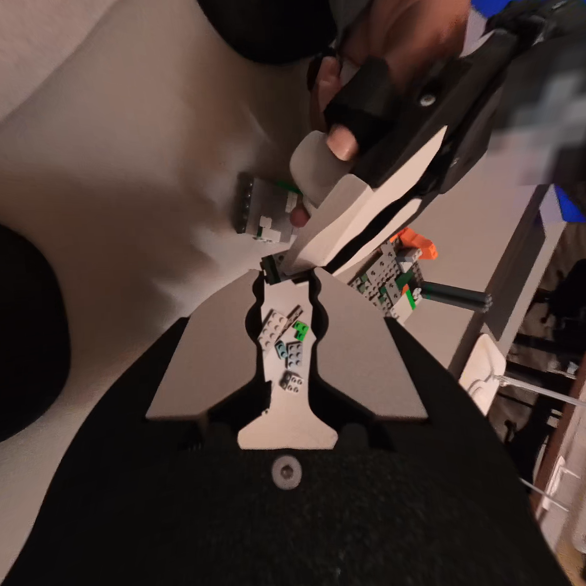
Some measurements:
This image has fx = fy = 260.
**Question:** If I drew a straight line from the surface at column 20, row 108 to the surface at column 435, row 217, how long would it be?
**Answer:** 38.4 centimeters

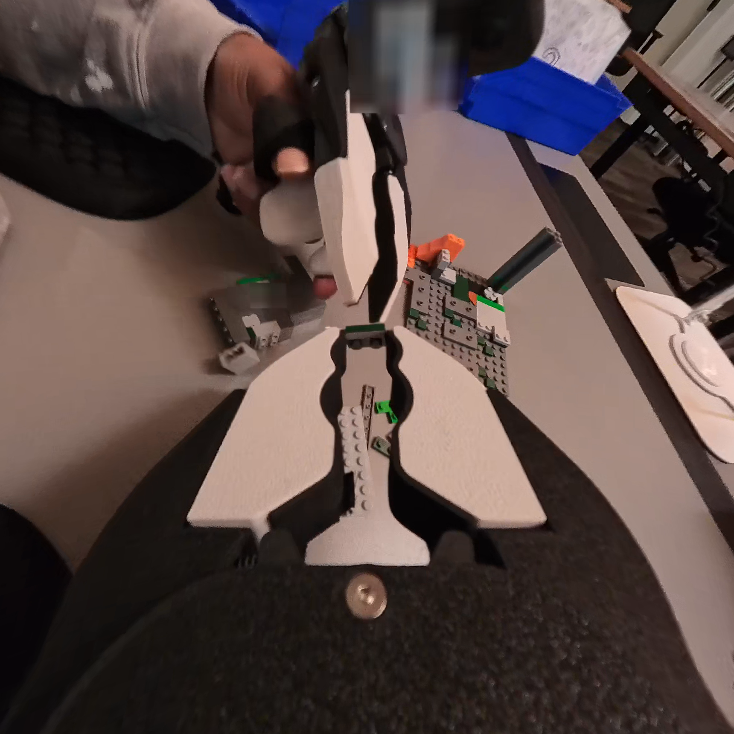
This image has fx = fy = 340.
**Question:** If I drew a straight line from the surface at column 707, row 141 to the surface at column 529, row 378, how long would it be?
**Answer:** 370.3 centimeters

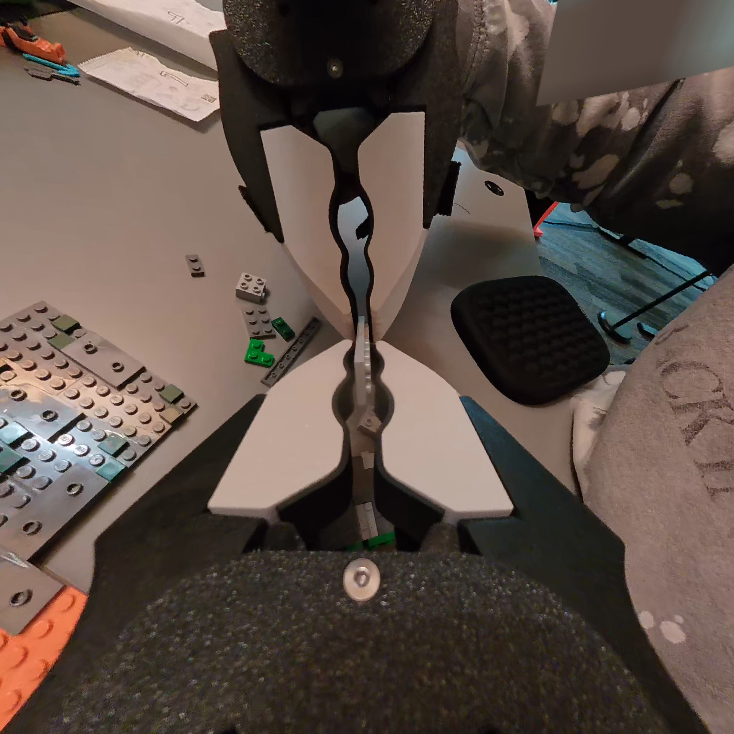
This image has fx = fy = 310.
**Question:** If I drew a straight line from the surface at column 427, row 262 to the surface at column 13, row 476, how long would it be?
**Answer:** 31.5 centimeters

